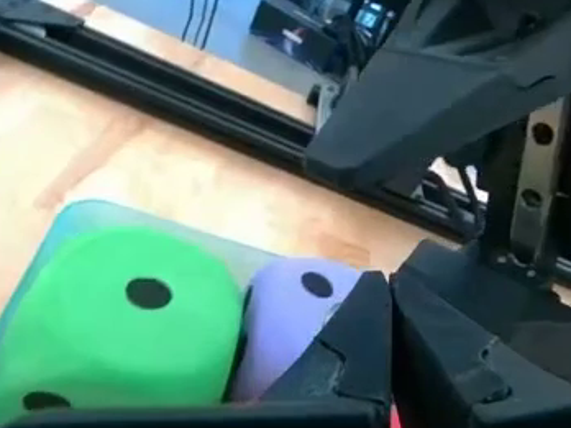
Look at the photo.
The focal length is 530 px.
Straight-line distance, the surface at <9, 132> to the surface at <471, 163>? [centimeters] -> 33.8 centimetres
Give the depth of the surface at <92, 31> relative to the camera. [centimeters] -> 50.5 centimetres
The surface at <438, 7> vs the surface at <471, 163>: is the first one nearer the camera? True or false? -> True
